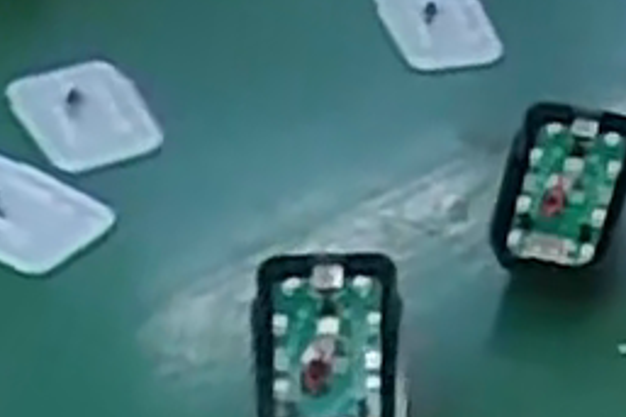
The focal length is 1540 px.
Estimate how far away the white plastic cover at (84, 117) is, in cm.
60.4
